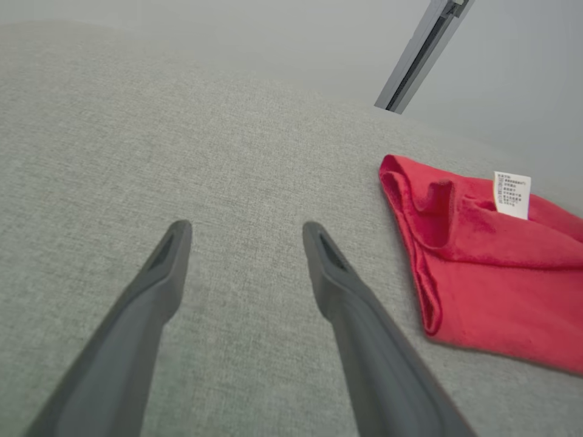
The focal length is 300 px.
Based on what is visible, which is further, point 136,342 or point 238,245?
point 238,245

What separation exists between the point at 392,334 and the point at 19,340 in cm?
12.7

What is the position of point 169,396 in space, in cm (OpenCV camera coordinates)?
(-4.4, 6.5, 10.5)

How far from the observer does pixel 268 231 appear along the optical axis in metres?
0.168

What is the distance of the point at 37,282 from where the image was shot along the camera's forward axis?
0.112 m

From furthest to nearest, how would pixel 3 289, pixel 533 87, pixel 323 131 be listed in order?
pixel 533 87
pixel 323 131
pixel 3 289

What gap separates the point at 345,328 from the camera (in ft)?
0.243

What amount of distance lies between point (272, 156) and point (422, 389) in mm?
183

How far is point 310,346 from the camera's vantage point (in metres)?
0.134

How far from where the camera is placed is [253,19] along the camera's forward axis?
1.873 ft

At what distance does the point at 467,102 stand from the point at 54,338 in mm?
814

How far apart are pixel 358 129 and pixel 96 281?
0.872ft

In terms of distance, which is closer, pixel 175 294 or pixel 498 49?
pixel 175 294

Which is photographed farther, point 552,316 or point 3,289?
point 552,316

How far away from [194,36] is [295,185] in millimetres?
568

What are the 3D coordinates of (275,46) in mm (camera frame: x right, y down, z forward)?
(-32, -359, 606)

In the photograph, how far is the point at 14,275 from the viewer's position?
110mm

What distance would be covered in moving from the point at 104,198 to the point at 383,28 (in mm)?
633

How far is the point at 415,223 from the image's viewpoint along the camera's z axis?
0.644 feet

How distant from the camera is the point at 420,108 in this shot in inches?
27.87

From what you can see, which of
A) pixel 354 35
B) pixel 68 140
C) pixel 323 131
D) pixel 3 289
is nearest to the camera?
pixel 3 289

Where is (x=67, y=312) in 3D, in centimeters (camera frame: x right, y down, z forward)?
(-8.9, 3.8, 10.9)

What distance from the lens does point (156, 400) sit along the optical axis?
0.102 meters
